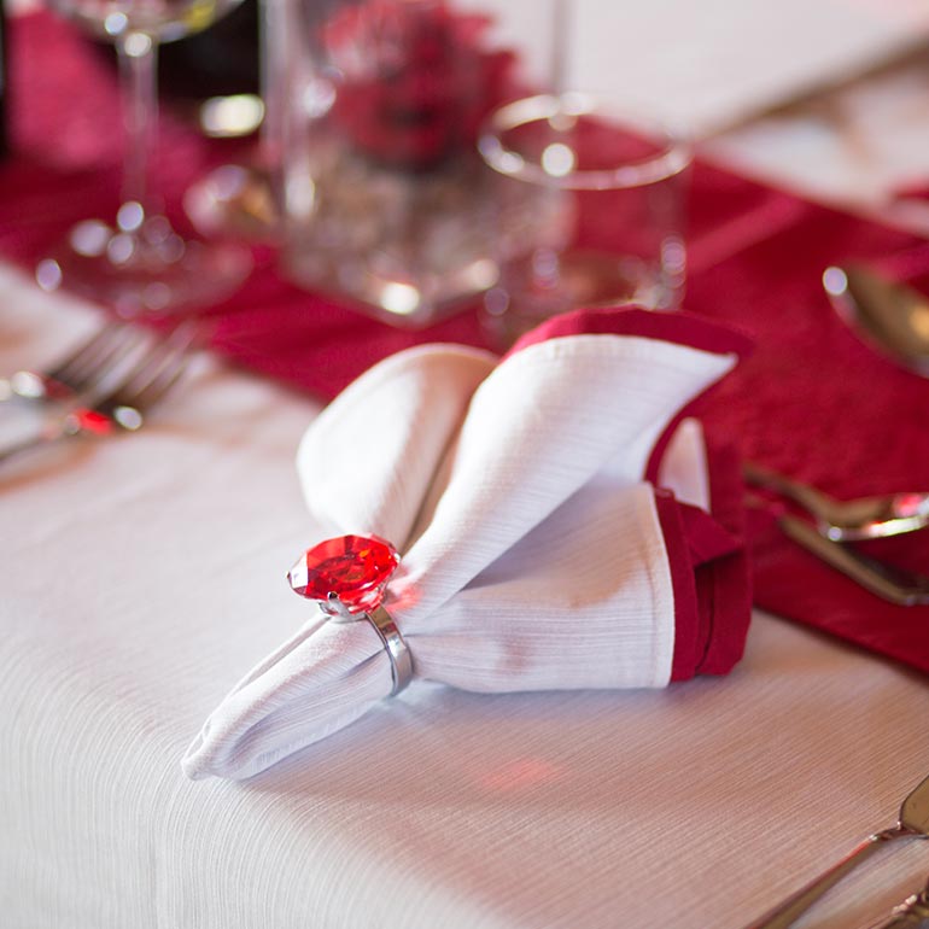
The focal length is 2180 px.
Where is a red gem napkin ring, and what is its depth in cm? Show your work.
Pixel: (355, 590)
Edge pixels: (321, 542), (412, 676)
Span in the image = √((412 - 321)² + (676 - 542)²) = 162 px
Real span ≈ 4.5 cm
Depth = focal length · real span / span in the image = 2180 · 4.5 / 162 = 60.6 cm
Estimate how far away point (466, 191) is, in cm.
89.2
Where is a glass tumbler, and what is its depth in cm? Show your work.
Pixel: (583, 210)
Edge pixels: (571, 309), (597, 97)
Span in the image = √((597 - 571)² + (309 - 97)²) = 214 px
Real span ≈ 8.3 cm
Depth = focal length · real span / span in the image = 2180 · 8.3 / 214 = 84.6 cm
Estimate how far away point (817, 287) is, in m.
0.865
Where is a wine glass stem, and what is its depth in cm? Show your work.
Pixel: (138, 114)
Edge pixels: (138, 34), (142, 212)
Span in the image = √((142 - 138)² + (212 - 34)²) = 178 px
Real span ≈ 7.3 cm
Depth = focal length · real span / span in the image = 2180 · 7.3 / 178 = 89.4 cm
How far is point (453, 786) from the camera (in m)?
0.590
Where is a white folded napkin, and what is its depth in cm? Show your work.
Pixel: (501, 526)
Edge pixels: (187, 767), (737, 338)
Span in the image = √((737 - 187)² + (767 - 338)²) = 698 px
Real span ≈ 20.3 cm
Depth = focal length · real span / span in the image = 2180 · 20.3 / 698 = 63.4 cm
